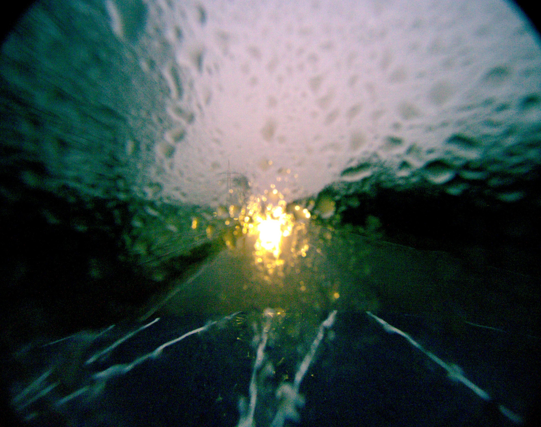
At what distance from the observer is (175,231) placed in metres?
36.8

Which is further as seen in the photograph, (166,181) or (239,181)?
(239,181)

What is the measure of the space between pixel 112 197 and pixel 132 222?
0.96 meters

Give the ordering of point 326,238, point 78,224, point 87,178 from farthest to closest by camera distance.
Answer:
point 326,238 → point 87,178 → point 78,224

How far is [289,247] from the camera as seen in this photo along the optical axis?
367 inches

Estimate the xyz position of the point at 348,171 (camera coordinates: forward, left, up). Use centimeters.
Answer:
(3584, -1442, 827)

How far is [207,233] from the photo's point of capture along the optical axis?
31.9 meters

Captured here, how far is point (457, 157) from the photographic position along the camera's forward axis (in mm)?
10099

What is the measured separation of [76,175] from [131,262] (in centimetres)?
345

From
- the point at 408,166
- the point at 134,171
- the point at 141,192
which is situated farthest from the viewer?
the point at 408,166

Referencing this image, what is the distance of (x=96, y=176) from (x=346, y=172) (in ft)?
118

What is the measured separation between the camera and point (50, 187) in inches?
184

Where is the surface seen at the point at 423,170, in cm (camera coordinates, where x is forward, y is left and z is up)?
(1198, -961, 282)

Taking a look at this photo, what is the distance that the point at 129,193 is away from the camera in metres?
6.63

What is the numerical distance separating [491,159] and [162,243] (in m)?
27.9

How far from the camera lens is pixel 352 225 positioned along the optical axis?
23.6 metres

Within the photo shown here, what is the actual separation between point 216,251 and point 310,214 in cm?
4345

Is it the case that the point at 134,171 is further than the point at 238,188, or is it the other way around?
the point at 238,188

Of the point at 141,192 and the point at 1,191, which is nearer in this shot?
the point at 1,191

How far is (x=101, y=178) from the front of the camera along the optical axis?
20.3ft

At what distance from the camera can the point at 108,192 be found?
5958mm

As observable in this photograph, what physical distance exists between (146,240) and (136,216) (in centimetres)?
2278

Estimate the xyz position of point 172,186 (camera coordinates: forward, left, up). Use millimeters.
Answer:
(9597, 4998, 1455)
